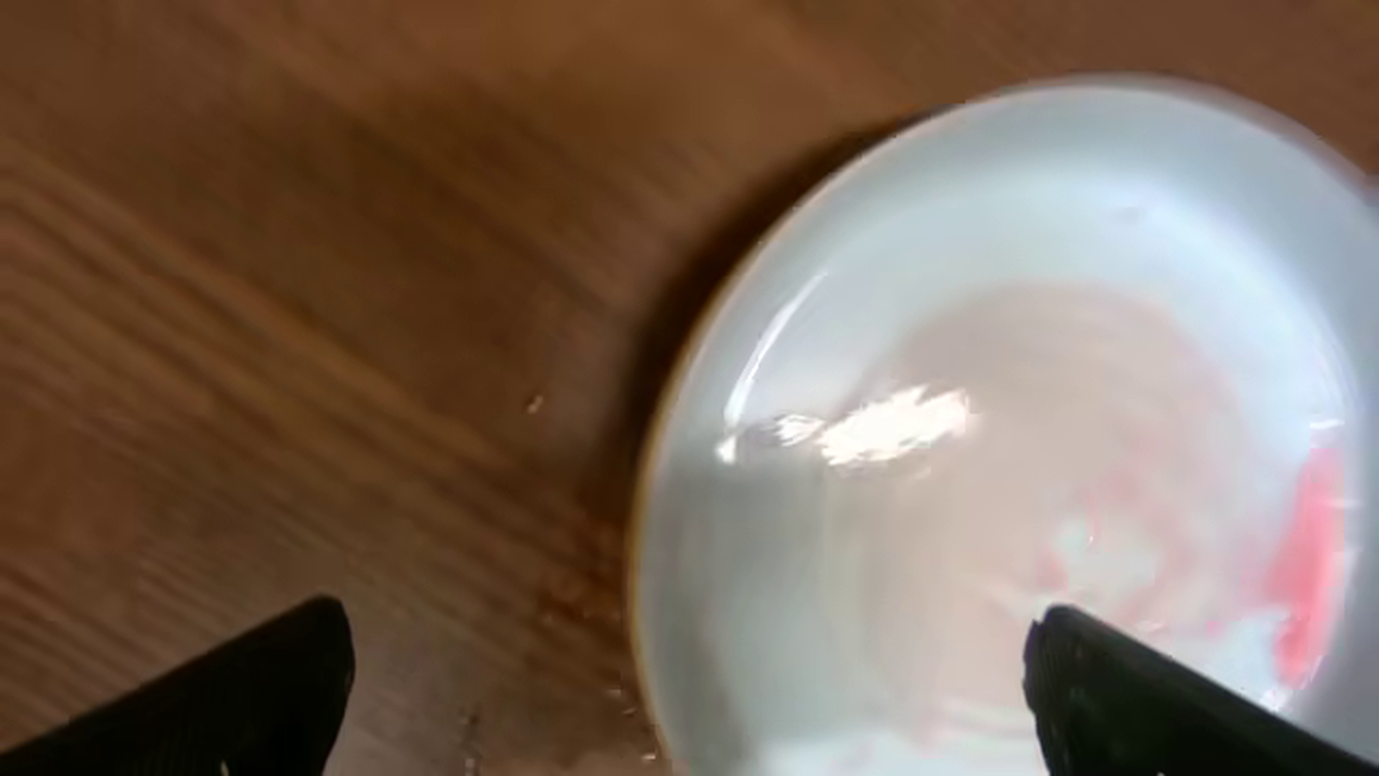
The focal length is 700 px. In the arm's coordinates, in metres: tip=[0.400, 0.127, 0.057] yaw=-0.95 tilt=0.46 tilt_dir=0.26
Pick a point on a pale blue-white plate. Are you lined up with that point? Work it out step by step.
Pale blue-white plate: pixel (1013, 432)
Going straight down, the gripper lands at: (647, 549)
Gap right in the picture ~ 0.089 m
Gap up in the picture ~ 0.023 m
Picture right, in the arm's axes = (cos(yaw), sin(yaw)) = (cos(-0.95), sin(-0.95)) = (0.582, -0.813)
Picture up, in the arm's axes = (-sin(yaw), cos(yaw)) = (0.813, 0.582)
Move = gap right * picture right + gap up * picture up = 0.089 * (0.582, -0.813) + 0.023 * (0.813, 0.582) = (0.070, -0.059) m
Goal = tip + move = (0.400, 0.127) + (0.070, -0.059) = (0.470, 0.068) m
Length of the move = sqrt(0.070**2 + (-0.059)**2) = 0.092 m
Lined up (within 0.02 m)? 0.092 >= 0.02, so no
